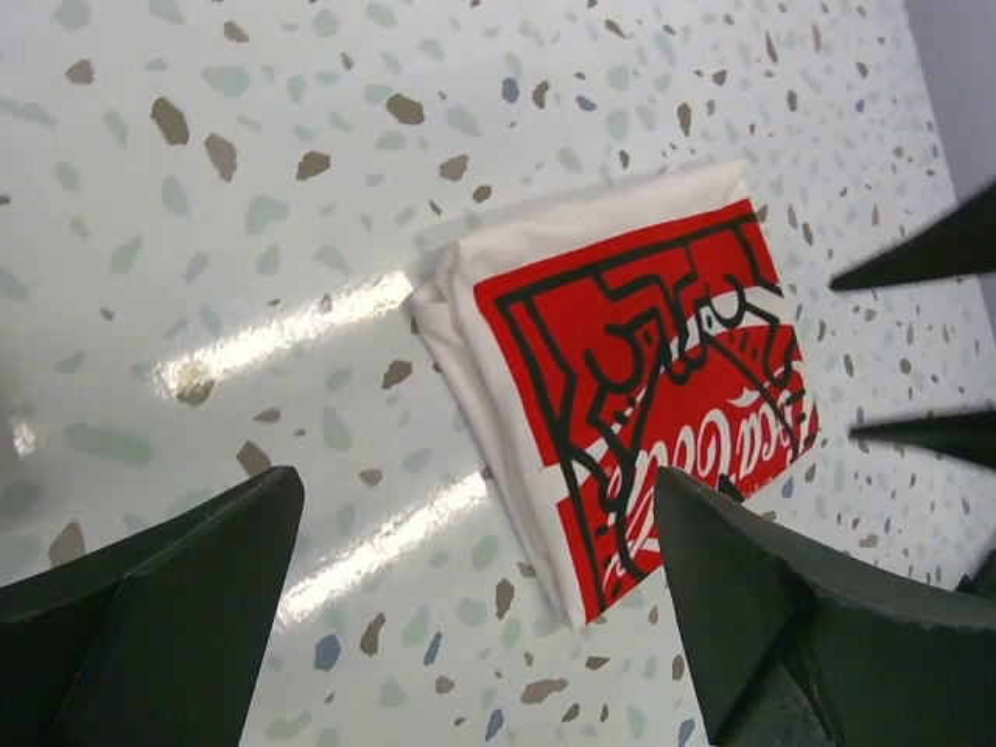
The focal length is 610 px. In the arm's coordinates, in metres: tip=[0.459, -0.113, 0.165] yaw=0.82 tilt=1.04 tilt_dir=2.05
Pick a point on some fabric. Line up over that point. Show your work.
Fabric: at (610, 338)
Going straight down, the gripper lands at: (320, 461)
Error right in the image ≈ 0.153 m
Error up in the image ≈ 0.068 m
Image right, in the arm's axes = (cos(yaw), sin(yaw)) = (cos(0.82), sin(0.82)) = (0.682, 0.731)
Image up, in the arm's axes = (-sin(yaw), cos(yaw)) = (-0.731, 0.682)
Move = error right × image right + error up × image up = 0.153 × (0.682, 0.731) + 0.068 × (-0.731, 0.682) = (0.055, 0.158) m
Goal = tip + move = (0.459, -0.113) + (0.055, 0.158) = (0.514, 0.045) m
Length of the move = √(0.055² + 0.158²) = 0.167 m
Lined up before moving (within 0.02 m)? 0.167 ≥ 0.02, so no
